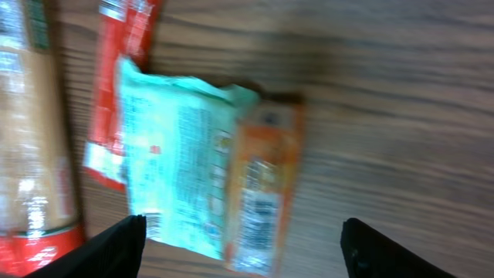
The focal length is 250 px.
Determine if the end effector, advanced 3 cm along its pointing direction, would still be short of the packet at pixel (181, 112). True or false? Answer: True
Move the jaws to point at the packet at pixel (181, 112): how far each way in centimetres? Answer: In its own frame, the gripper should go toward the packet at pixel (181, 112) by 3.2 cm to the left and 3.0 cm up.
